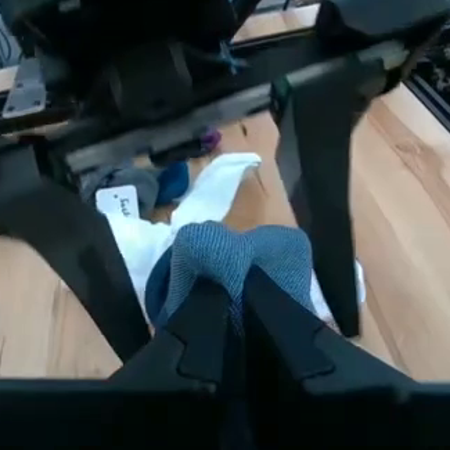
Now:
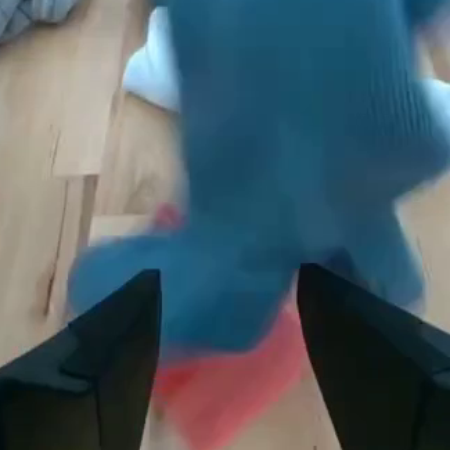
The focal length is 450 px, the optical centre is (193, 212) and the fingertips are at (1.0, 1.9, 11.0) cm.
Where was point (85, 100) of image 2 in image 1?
[27, 301]
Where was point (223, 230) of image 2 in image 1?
out of view
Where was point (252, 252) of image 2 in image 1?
out of view
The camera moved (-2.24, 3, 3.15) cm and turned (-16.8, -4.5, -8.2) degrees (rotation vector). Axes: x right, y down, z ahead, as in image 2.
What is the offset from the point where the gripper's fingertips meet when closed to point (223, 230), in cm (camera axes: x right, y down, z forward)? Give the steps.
In image 1: out of view, so can't triangulate
Depth by eye: about 11.4 cm
Right of the camera = (x - centre x) * depth / focal length = (223 - 193) * 11.4 / 450 = 0.8 cm
Down from the camera = (y - centre y) * depth / focal length = (230 - 212) * 11.4 / 450 = 0.5 cm
From the fingertips = (right, down, depth) - fingertips = (0.8, 0.5, 11.4) - (1.0, 1.9, 11.0) = (-0.2, -1.4, 0.4) cm
Between the fingers? maybe
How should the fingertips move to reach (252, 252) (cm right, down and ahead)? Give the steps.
In image 1: out of view, so can't triangulate
Depth by eye: about 11.3 cm
Right of the camera = (x - centre x) * depth / focal length = (252 - 193) * 11.3 / 450 = 1.5 cm
Down from the camera = (y - centre y) * depth / focal length = (252 - 212) * 11.3 / 450 = 1.0 cm
From the fingertips = (right, down, depth) - fingertips = (1.5, 1.0, 11.3) - (1.0, 1.9, 11.0) = (0.5, -0.9, 0.3) cm
Between the fingers? maybe
